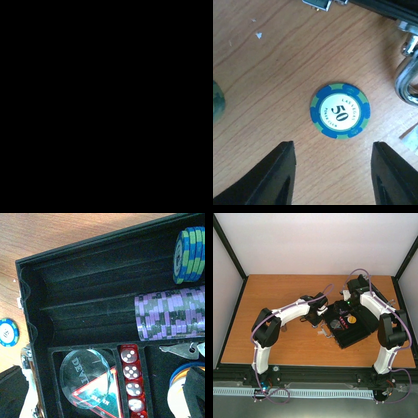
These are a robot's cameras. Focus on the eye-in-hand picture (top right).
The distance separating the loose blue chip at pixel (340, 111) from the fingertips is 0.04 metres.
